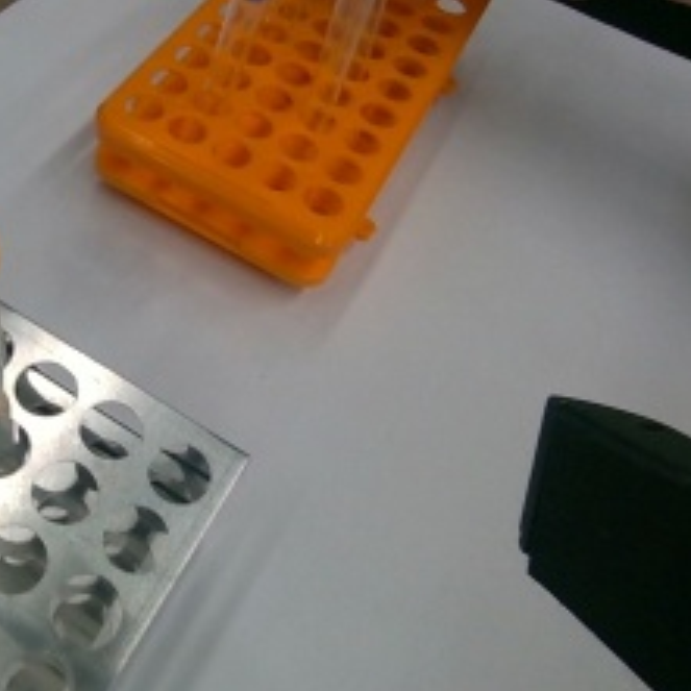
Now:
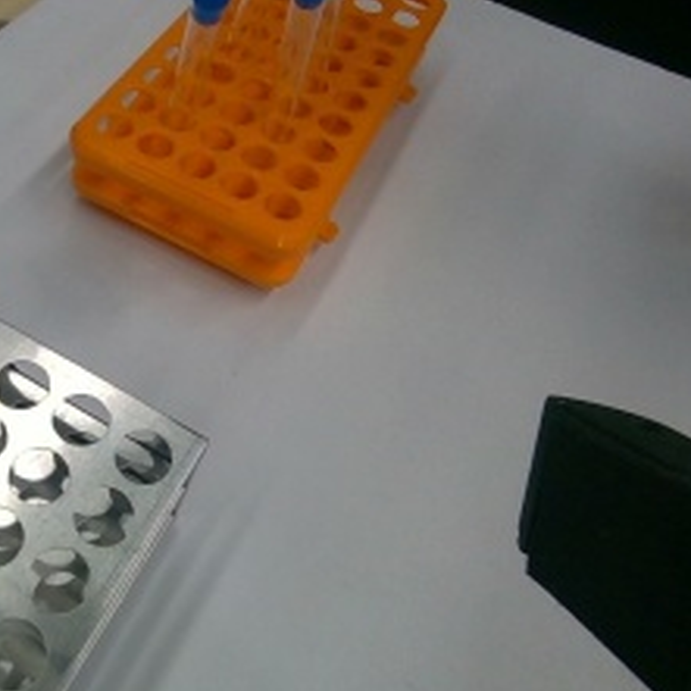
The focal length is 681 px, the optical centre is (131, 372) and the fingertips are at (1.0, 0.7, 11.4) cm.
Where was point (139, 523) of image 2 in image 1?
[173, 548]
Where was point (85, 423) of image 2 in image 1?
[113, 432]
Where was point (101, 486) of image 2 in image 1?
[132, 504]
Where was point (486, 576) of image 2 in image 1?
[523, 602]
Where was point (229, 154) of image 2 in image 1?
[266, 142]
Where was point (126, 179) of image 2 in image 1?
[155, 165]
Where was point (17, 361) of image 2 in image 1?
[41, 362]
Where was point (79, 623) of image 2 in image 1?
[106, 658]
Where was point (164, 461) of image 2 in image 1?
[199, 476]
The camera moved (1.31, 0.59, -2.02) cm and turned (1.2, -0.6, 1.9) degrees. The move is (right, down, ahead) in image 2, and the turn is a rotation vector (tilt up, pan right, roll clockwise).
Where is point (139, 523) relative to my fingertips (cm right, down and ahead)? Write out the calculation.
In image 1: (173, 548)
Lens distortion: small
Without the rotation = (173, 548) rotated by (-1.2, 0.6, -1.9) degrees = (187, 562)
Shift in x = 187 - 139 = 48 px
Pixels from centre = 187 - 131 = 56 px
Depth = (focal length * move right - pixels from centre * move ahead) / shift = (681 * 1.31 - 56 * (-2.02)) / 48 = (892.11 - (-113.12)) / 48 = 1005.23 / 48 = 20.9 cm
Right of the camera = (x - centre x) * depth / focal length = (139 - 131) * 20.9 / 681 = 0.2 cm
Down from the camera = (y - centre y) * depth / focal length = (523 - 372) * 20.9 / 681 = 4.6 cm
Offset = (right, down, depth) - fingertips = (0.2, 4.6, 20.9) - (1.0, 0.7, 11.4) = (-0.8, 3.9, 9.5) cm
Between the fingers? no
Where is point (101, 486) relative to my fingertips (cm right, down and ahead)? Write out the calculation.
In image 1: (132, 504)
Lens distortion: small
Without the rotation = (132, 504) rotated by (-1.2, 0.6, -1.9) degrees = (144, 519)
Shift in x = 144 - 101 = 43 px
Pixels from centre = 144 - 131 = 13 px
Depth = (focal length * move right - pixels from centre * move ahead) / shift = (681 * 1.31 - 13 * (-2.02)) / 43 = (892.11 - (-26.26)) / 43 = 918.37 / 43 = 21.4 cm
Right of the camera = (x - centre x) * depth / focal length = (101 - 131) * 21.4 / 681 = -0.9 cm
Down from the camera = (y - centre y) * depth / focal length = (486 - 372) * 21.4 / 681 = 3.6 cm
Offset = (right, down, depth) - fingertips = (-0.9, 3.6, 21.4) - (1.0, 0.7, 11.4) = (-1.9, 2.9, 10.0) cm
Between the fingers? no
